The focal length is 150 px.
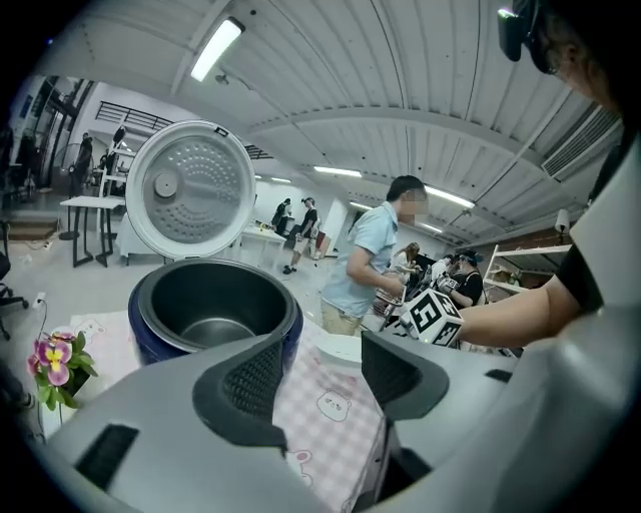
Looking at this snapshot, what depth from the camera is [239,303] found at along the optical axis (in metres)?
0.319

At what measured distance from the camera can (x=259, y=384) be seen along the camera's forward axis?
0.212ft

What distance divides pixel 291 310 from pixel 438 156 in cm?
302.9

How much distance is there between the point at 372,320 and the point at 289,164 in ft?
14.906

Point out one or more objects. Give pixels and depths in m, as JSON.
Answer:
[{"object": "cooker", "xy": [213, 317], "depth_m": 0.296}]

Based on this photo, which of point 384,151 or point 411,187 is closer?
point 411,187

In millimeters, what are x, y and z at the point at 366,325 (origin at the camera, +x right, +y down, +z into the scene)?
(760, 1057, 2304)

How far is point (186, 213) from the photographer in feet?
0.764

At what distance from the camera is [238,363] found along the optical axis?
0.054 meters

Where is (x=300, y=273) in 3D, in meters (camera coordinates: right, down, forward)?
(-0.425, 0.297, 3.486)

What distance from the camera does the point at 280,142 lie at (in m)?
3.148

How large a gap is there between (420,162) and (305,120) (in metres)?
2.127

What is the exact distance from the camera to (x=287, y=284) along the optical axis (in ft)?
9.021

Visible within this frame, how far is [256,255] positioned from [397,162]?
362.6 cm

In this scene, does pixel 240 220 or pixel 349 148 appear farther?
pixel 349 148

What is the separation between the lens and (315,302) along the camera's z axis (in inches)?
99.21

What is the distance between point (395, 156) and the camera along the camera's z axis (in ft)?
7.744

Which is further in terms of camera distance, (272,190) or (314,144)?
(272,190)
